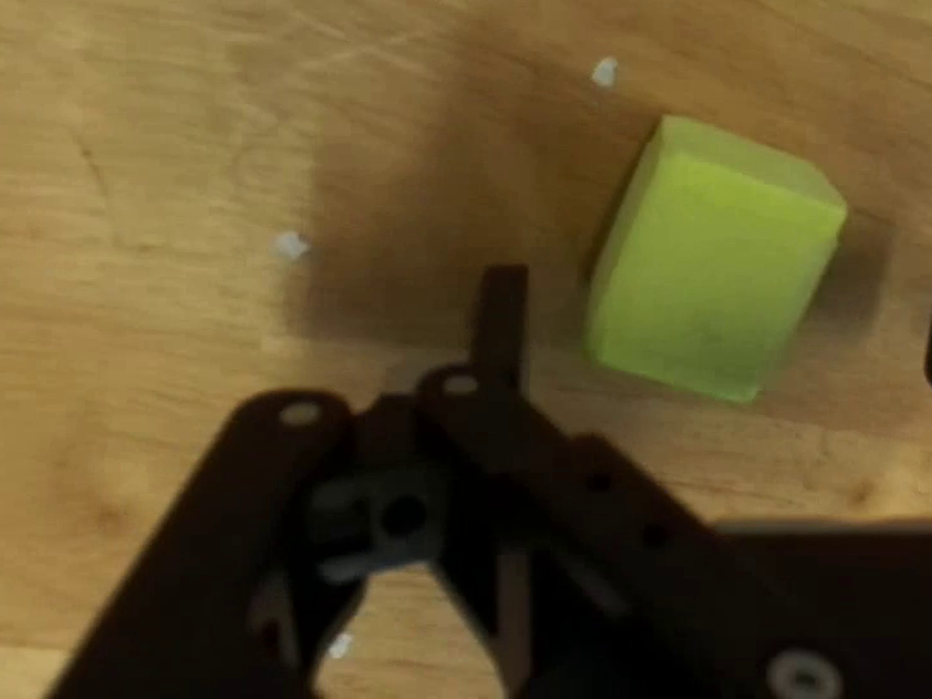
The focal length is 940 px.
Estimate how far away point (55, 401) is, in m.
0.163
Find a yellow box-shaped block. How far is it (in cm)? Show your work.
Pixel: (714, 270)
Edge pixels: (662, 383), (762, 144)
Size in pixels = sqrt((762 - 662)^2 + (383 - 144)^2) = 259 px
Physical size: about 4.2 cm
Distance from the camera = focal length * physical size / size in pixels = 940 * 4.2 / 259 = 15.2 cm
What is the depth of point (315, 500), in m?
0.102
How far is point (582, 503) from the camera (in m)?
0.089
